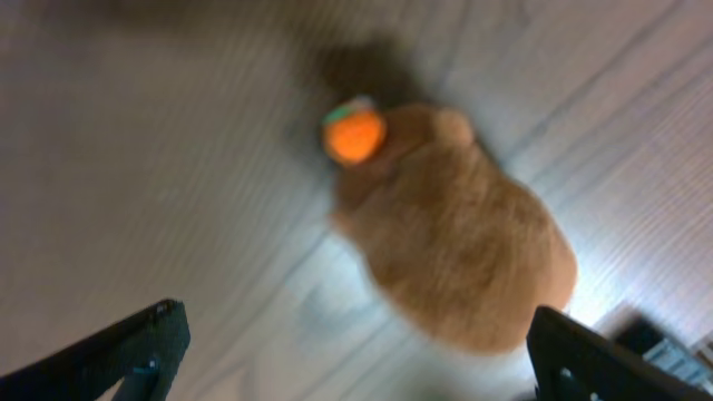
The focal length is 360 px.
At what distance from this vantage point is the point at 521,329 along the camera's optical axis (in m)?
0.141

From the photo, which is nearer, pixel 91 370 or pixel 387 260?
pixel 91 370

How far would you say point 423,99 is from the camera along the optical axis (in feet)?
0.568

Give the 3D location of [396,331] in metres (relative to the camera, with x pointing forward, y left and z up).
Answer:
(0.232, -0.028, -0.085)

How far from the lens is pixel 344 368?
0.794 feet

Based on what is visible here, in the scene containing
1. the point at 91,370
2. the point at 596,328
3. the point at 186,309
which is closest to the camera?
the point at 91,370

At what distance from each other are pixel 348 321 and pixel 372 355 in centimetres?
3.5

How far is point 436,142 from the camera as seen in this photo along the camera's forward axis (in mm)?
144

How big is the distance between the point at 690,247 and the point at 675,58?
4.77 inches

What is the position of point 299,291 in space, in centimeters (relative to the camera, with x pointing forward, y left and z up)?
(21.4, 3.2, -5.4)

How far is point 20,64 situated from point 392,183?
6.62 inches

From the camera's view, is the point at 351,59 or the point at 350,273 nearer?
the point at 351,59

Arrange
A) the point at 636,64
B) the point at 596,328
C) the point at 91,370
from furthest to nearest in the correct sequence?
the point at 596,328 > the point at 636,64 > the point at 91,370

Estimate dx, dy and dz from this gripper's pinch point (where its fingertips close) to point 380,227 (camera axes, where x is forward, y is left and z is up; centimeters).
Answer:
(5.8, -1.2, 2.3)

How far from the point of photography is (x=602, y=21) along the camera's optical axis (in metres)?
0.164

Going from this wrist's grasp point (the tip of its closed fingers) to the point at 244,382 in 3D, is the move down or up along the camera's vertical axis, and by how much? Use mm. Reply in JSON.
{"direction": "down", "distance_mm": 88}

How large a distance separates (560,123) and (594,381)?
0.146 metres

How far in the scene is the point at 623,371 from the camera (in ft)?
0.209

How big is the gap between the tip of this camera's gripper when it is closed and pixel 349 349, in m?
0.154

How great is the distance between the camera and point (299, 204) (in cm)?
19.1

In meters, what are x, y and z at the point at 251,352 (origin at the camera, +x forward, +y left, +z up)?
(0.230, 0.065, -0.098)

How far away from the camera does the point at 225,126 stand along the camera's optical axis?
0.563 ft

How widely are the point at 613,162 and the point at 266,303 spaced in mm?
210

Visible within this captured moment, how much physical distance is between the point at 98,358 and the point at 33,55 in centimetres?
15.4

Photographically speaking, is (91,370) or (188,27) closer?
(91,370)

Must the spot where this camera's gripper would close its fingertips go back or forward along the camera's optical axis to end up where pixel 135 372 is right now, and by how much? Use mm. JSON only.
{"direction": "back", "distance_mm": 18}

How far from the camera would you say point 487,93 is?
0.571ft
